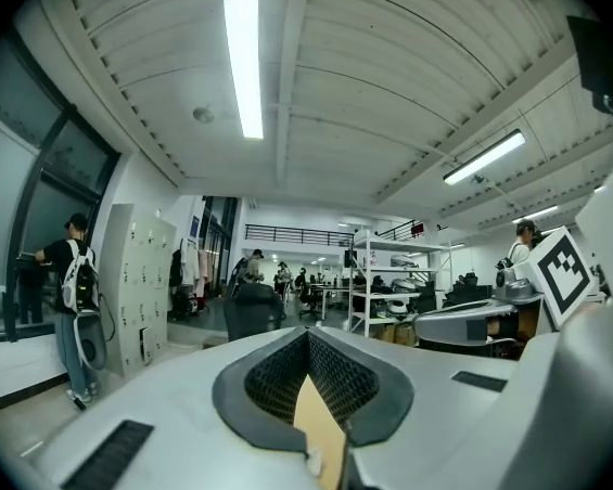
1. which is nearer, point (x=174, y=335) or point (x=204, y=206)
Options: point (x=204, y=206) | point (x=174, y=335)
point (x=174, y=335)
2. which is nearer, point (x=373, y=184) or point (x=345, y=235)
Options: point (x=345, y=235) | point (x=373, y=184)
point (x=373, y=184)
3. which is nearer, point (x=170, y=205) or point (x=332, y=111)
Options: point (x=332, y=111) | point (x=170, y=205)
point (x=332, y=111)
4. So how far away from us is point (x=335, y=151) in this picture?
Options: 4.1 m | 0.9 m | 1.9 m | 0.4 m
1.9 m
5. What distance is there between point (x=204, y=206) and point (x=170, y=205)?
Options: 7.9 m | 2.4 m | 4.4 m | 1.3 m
1.3 m
